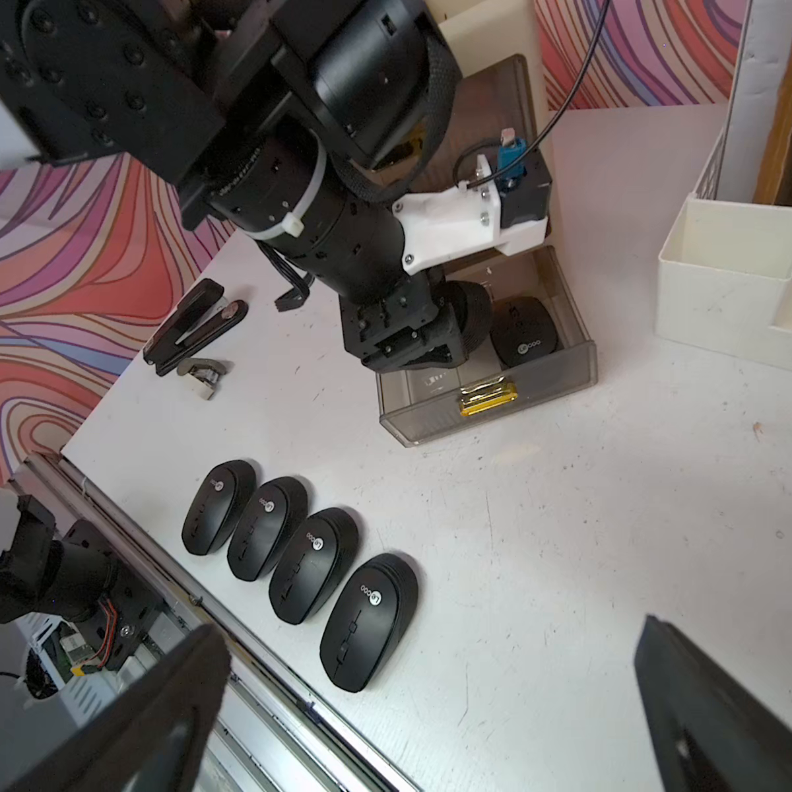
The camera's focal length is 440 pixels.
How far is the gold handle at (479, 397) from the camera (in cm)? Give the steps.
Real span ≈ 5.1 cm
Edge pixels: (459, 404), (515, 387)
Apparent span = sqrt((515 - 459)^2 + (404 - 387)^2) = 59 px
Depth = focal length * real span / apparent span = 440 * 5.1 / 59 = 38.0 cm
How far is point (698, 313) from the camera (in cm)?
36.7
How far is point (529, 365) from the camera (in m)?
0.372
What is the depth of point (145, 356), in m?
0.613
